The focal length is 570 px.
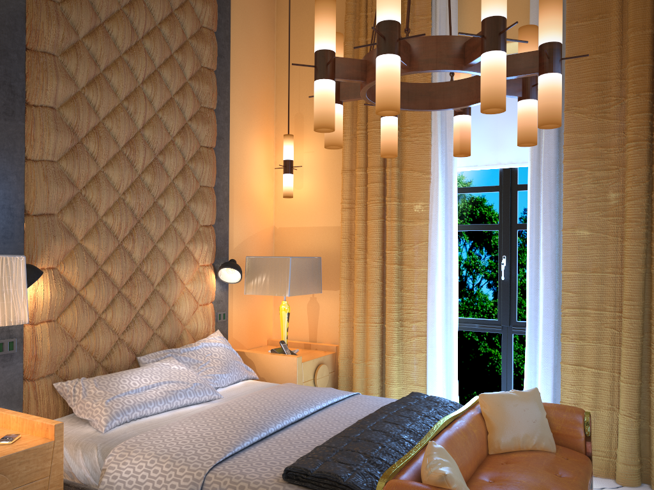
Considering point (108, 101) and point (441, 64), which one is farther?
point (108, 101)

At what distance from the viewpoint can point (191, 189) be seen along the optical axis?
13.3 feet

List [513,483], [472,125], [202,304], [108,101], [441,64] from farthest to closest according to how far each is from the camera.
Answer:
[472,125], [202,304], [108,101], [513,483], [441,64]

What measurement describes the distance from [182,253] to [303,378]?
128 cm

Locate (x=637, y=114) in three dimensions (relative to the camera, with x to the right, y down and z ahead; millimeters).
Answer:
(1932, -886, 3521)

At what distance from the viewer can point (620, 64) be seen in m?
3.63

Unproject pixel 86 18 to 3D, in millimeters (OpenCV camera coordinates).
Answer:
(-1386, -1377, 3263)

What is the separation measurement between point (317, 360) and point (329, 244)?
39.5 inches

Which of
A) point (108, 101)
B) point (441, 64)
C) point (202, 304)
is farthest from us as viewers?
point (202, 304)

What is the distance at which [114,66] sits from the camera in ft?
11.4

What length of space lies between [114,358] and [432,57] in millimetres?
2555

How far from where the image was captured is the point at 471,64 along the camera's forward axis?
2127mm

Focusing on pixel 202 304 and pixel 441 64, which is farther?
pixel 202 304

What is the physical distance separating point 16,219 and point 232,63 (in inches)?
90.1

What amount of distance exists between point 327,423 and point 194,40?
2.84m

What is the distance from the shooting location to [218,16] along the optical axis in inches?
171

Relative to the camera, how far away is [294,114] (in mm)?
5019

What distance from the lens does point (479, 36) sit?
196cm

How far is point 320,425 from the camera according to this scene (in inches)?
115

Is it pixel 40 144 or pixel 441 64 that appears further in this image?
pixel 40 144

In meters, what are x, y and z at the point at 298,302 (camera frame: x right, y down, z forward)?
(-0.25, 0.40, 4.99)

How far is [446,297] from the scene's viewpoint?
14.0ft

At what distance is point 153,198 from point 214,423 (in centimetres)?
165
